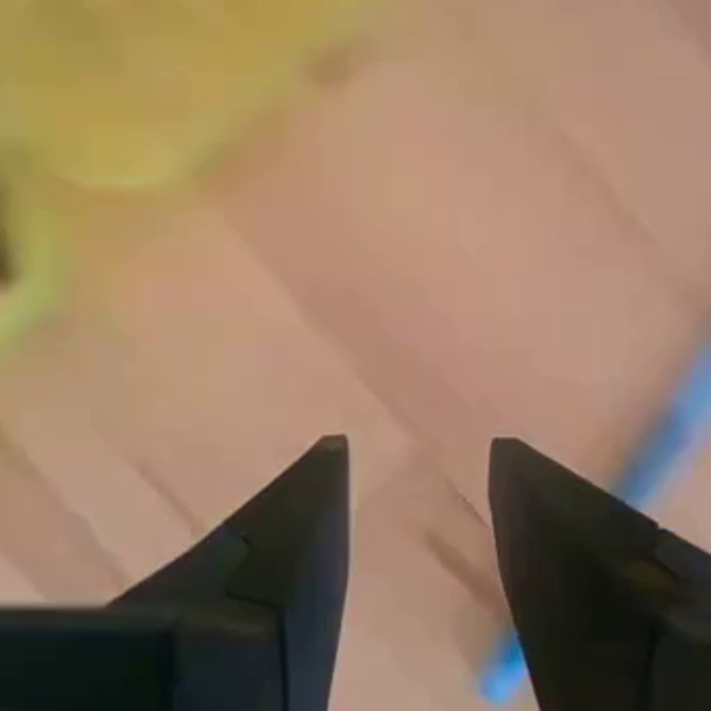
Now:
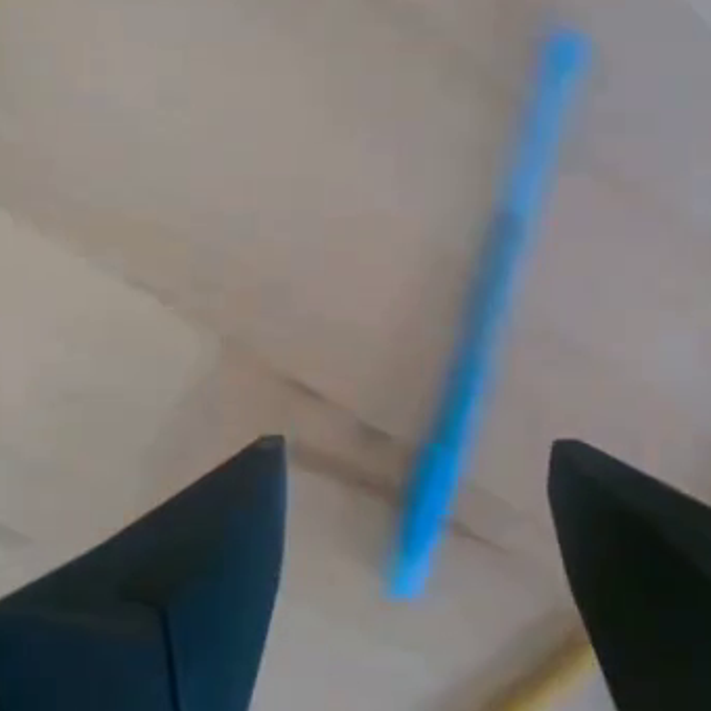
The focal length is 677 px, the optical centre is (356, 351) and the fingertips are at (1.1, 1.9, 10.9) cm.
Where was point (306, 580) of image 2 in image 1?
[422, 664]
